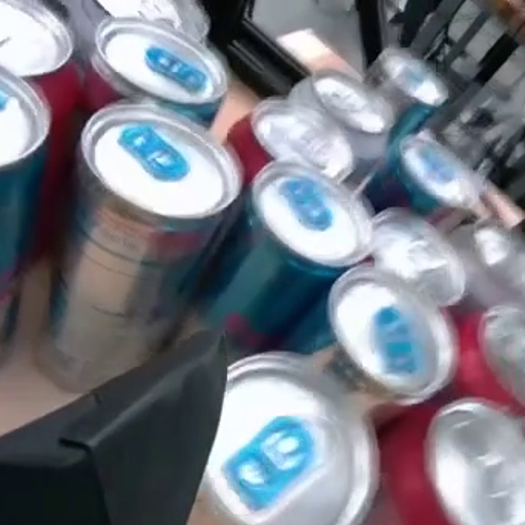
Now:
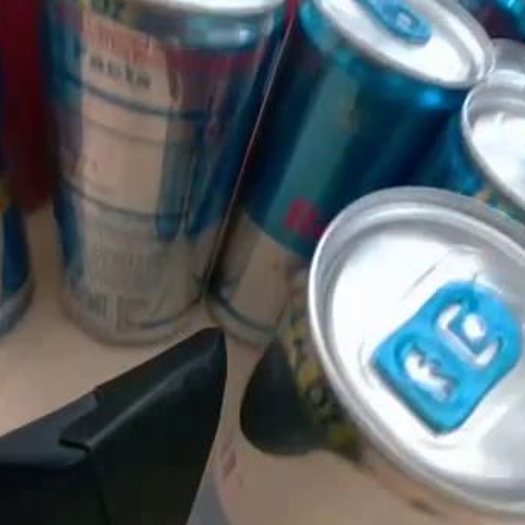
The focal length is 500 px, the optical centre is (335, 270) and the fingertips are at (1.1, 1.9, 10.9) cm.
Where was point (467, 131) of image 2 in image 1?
[334, 304]
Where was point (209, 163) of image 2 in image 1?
[168, 286]
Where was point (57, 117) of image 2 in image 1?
[68, 249]
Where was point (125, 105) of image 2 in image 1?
[117, 255]
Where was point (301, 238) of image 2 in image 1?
[229, 335]
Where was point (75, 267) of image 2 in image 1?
[55, 334]
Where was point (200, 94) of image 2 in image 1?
[167, 254]
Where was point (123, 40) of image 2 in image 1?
[124, 226]
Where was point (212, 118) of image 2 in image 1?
[174, 265]
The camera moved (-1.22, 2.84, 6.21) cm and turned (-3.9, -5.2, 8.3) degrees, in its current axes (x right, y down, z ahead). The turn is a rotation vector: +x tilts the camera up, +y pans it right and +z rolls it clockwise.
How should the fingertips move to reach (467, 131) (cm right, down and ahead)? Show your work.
Same point in image 1: (334, 304)
Lens distortion: small
Corrected for the turn = (334, 304) rotated by (3.9, 5.2, -8.3) degrees = (382, 267)
Disparity in y = 267 − 131 = 136 px
Pixels from centre = 267 − 270 = -3 px
Depth = (focal length × move down − pixels from centre × move ahead) / disparity = (500 × 2.84 − (-3) × 6.21) / 136 = (1420 − (-18.63)) / 136 = 1438.63 / 136 = 10.6 cm
Right of the camera = (x − centre x) × depth / focal length = (467 − 335) × 10.6 / 500 = 2.8 cm
Down from the camera = (y − centre y) × depth / focal length = (131 − 270) × 10.6 / 500 = -2.9 cm
From the fingertips = (right, down, depth) − fingertips = (2.8, -2.9, 10.6) − (1.1, 1.9, 10.9) = (1.7, -4.8, -0.3) cm
Would closing now pinch that exact spot? no
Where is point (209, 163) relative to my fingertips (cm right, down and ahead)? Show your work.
Same point in image 1: (168, 286)
Lens distortion: small
Corrected for the turn = (168, 286) rotated by (3.9, 5.2, -8.3) degrees = (219, 272)
Disparity in y = 272 − 163 = 109 px
Pixels from centre = 272 − 270 = 2 px
Depth = (focal length × move down − pixels from centre × move ahead) / disparity = (500 × 2.84 − 2 × 6.21) / 109 = (1420 − 12.42) / 109 = 1407.58 / 109 = 12.9 cm
Right of the camera = (x − centre x) × depth / focal length = (209 − 335) × 12.9 / 500 = -3.3 cm
Down from the camera = (y − centre y) × depth / focal length = (163 − 270) × 12.9 / 500 = -2.8 cm
From the fingertips = (right, down, depth) − fingertips = (-3.3, -2.8, 12.9) − (1.1, 1.9, 10.9) = (-4.4, -4.7, 2.0) cm
Would closing now pinch that exact spot? no
